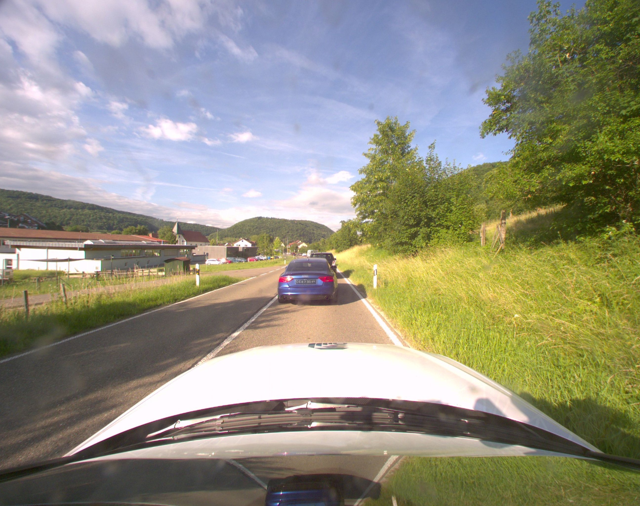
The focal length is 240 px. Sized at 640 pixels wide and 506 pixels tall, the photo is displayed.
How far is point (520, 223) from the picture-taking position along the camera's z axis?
50.3 ft

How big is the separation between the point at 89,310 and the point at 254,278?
9418 millimetres

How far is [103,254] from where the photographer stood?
45.3m

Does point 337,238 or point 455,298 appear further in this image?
point 337,238

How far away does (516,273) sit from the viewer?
20.7 feet

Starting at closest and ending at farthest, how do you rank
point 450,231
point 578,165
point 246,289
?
1. point 578,165
2. point 246,289
3. point 450,231

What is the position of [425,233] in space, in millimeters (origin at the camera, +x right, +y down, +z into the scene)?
(6985, -1223, 16587)

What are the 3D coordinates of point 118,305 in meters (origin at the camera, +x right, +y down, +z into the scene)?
(-5.40, 1.39, 6.27)

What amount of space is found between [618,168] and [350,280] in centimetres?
1022

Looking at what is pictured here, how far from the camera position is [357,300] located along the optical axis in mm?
7712

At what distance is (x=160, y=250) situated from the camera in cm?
5972

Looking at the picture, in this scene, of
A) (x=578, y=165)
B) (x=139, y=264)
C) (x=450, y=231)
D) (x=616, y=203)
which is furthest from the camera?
(x=139, y=264)

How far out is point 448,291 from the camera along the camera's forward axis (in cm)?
635

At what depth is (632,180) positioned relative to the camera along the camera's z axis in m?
5.60

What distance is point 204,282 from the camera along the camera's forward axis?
35.9 ft

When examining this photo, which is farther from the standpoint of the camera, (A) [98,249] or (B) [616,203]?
(A) [98,249]

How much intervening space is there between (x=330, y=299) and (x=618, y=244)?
6675 mm

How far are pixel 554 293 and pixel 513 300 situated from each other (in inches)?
37.5

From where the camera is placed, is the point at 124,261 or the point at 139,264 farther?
the point at 139,264

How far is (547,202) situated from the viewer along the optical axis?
837 cm

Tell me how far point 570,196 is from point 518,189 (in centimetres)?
282

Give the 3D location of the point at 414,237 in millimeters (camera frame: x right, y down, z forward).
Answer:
(6753, -1029, 18048)

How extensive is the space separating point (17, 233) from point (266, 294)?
72705mm
